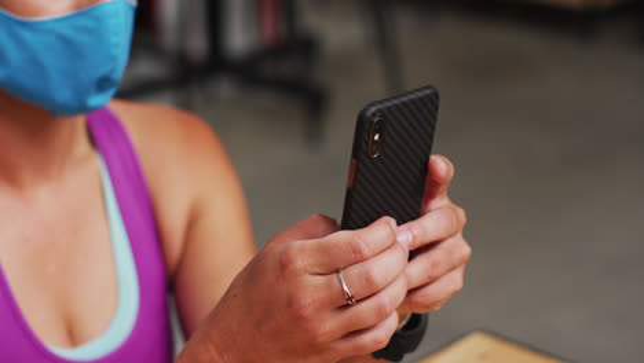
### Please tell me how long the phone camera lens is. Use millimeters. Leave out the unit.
24

